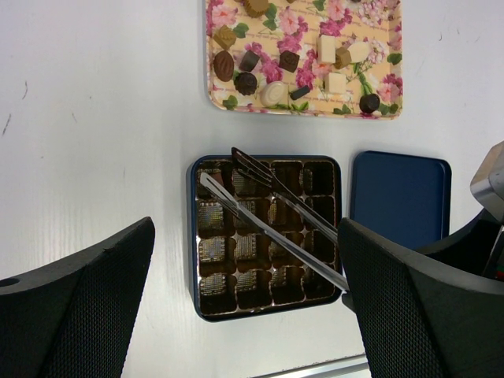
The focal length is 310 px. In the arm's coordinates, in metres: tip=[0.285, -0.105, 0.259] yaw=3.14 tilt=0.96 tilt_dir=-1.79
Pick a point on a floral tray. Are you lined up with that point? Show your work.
Floral tray: pixel (289, 27)
Spot straight below the gripper: (194, 215)
Offset right in the picture ≈ 0.131 m
Offset up in the picture ≈ 0.253 m
Picture right, in the arm's axes = (cos(yaw), sin(yaw)) = (cos(3.14), sin(3.14)) = (-1.000, 0.002)
Picture up, in the arm's axes = (-sin(yaw), cos(yaw)) = (-0.002, -1.000)
Move = offset right × picture right + offset up × picture up = 0.131 × (-1.000, 0.002) + 0.253 × (-0.002, -1.000) = (-0.132, -0.253) m
Target = tip + move = (0.285, -0.105) + (-0.132, -0.253) = (0.153, -0.358) m
Length of the move = √((-0.132)² + (-0.253)²) = 0.285 m
Lined up (within 0.02 m)? 0.285 ≥ 0.02, so no
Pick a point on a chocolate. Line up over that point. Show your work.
Chocolate: pixel (289, 59)
Spot straight below the gripper: (194, 215)
Offset right in the picture ≈ 0.127 m
Offset up in the picture ≈ 0.203 m
Picture right, in the arm's axes = (cos(yaw), sin(yaw)) = (cos(3.14), sin(3.14)) = (-1.000, 0.002)
Picture up, in the arm's axes = (-sin(yaw), cos(yaw)) = (-0.002, -1.000)
Move = offset right × picture right + offset up × picture up = 0.127 × (-1.000, 0.002) + 0.203 × (-0.002, -1.000) = (-0.127, -0.203) m
Target = tip + move = (0.285, -0.105) + (-0.127, -0.203) = (0.158, -0.308) m
Length of the move = √((-0.127)² + (-0.203)²) = 0.239 m
Already lined up (within 0.02 m)? 0.239 ≥ 0.02, so no
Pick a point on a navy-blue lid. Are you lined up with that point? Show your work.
Navy-blue lid: pixel (399, 201)
Spot straight below the gripper: (194, 215)
Offset right in the picture ≈ 0.322 m
Offset up in the picture ≈ 0.016 m
Picture right, in the arm's axes = (cos(yaw), sin(yaw)) = (cos(3.14), sin(3.14)) = (-1.000, 0.002)
Picture up, in the arm's axes = (-sin(yaw), cos(yaw)) = (-0.002, -1.000)
Move = offset right × picture right + offset up × picture up = 0.322 × (-1.000, 0.002) + 0.016 × (-0.002, -1.000) = (-0.322, -0.015) m
Target = tip + move = (0.285, -0.105) + (-0.322, -0.015) = (-0.037, -0.120) m
Length of the move = √((-0.322)² + (-0.015)²) = 0.322 m
Lined up (within 0.02 m)? 0.322 ≥ 0.02, so no
